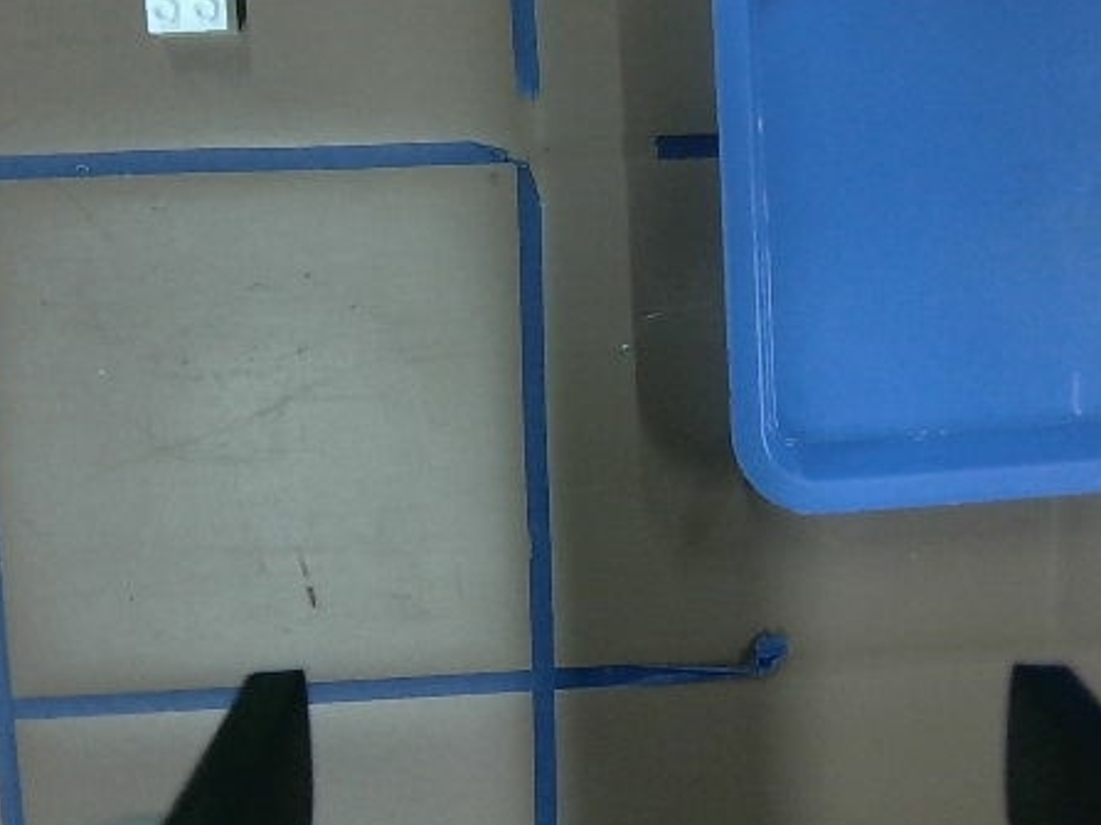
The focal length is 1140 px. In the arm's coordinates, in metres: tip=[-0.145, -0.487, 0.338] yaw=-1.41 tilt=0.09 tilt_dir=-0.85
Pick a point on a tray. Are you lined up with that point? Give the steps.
Tray: pixel (1038, 99)
Going straight down, the gripper lands at: (552, 349)
Error right in the image ≈ 0.218 m
Error up in the image ≈ 0.106 m
Image right, in the arm's axes = (cos(yaw), sin(yaw)) = (cos(-1.41), sin(-1.41)) = (0.160, -0.987)
Image up, in the arm's axes = (-sin(yaw), cos(yaw)) = (0.987, 0.160)
Move = error right × image right + error up × image up = 0.218 × (0.160, -0.987) + 0.106 × (0.987, 0.160) = (0.140, -0.198) m
New position = tip + move = (-0.145, -0.487) + (0.140, -0.198) = (-0.005, -0.685) m
Distance to move = √(0.140² + (-0.198)²) = 0.242 m
Lined up (within 0.02 m)? 0.242 ≥ 0.02, so no
